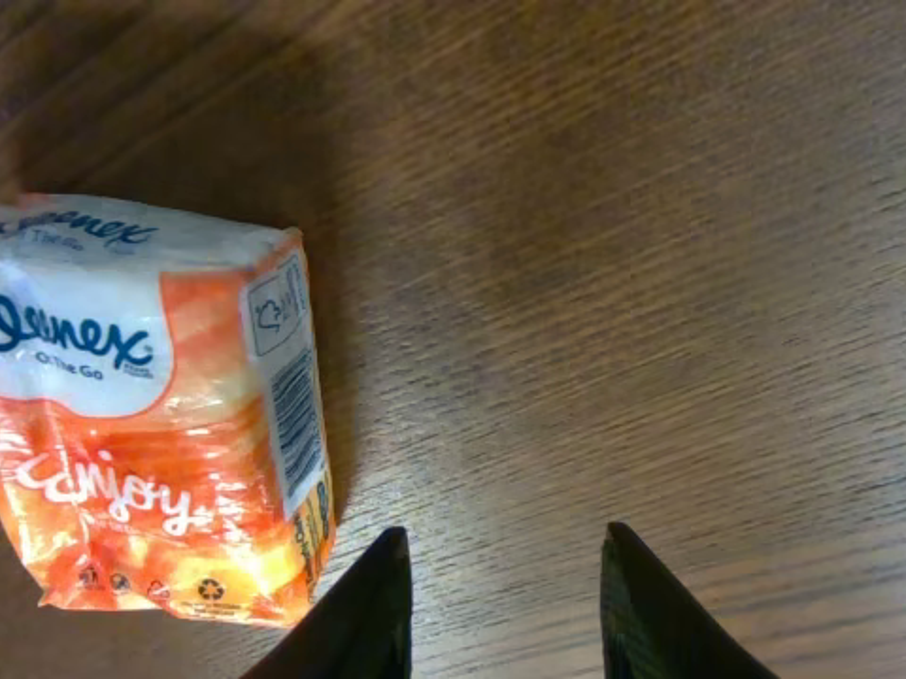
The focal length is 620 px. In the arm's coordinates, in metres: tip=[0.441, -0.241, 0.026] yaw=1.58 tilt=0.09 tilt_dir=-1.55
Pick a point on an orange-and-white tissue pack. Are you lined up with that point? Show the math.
Orange-and-white tissue pack: at (108, 317)
Spot straight below the gripper: (519, 443)
Gap right in the image ≈ -0.056 m
Gap up in the image ≈ 0.038 m
Image right, in the arm's axes = (cos(yaw), sin(yaw)) = (cos(1.58), sin(1.58)) = (-0.009, 1.000)
Image up, in the arm's axes = (-sin(yaw), cos(yaw)) = (-1.000, -0.009)
Move = gap right · image right + gap up · image up = -0.056 · (-0.009, 1.000) + 0.038 · (-1.000, -0.009) = (-0.037, -0.056) m
Goal = tip + move = (0.441, -0.241) + (-0.037, -0.056) = (0.404, -0.297) m
Length of the move = √((-0.037)² + (-0.056)²) = 0.067 m
Lined up (within 0.02 m)? 0.067 ≥ 0.02, so no
